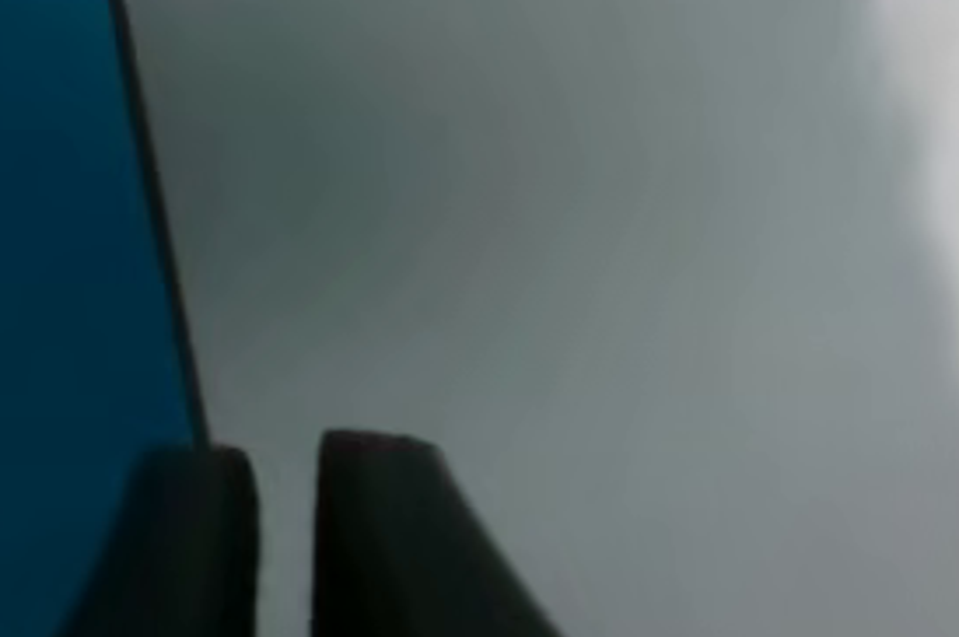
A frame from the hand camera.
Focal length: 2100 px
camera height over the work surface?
The camera is at 0.166 m.

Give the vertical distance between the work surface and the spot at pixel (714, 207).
Its height is 0.000 m.

